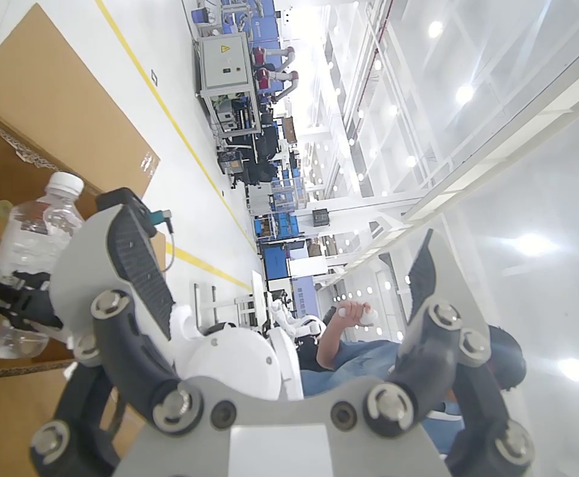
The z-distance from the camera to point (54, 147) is 32cm.
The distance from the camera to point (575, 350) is 257cm.
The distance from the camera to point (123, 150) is 44cm.
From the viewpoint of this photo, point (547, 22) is 211cm away.
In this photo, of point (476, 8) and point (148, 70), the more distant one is point (476, 8).
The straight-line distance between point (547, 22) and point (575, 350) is 296cm.
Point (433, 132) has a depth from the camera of 398cm.
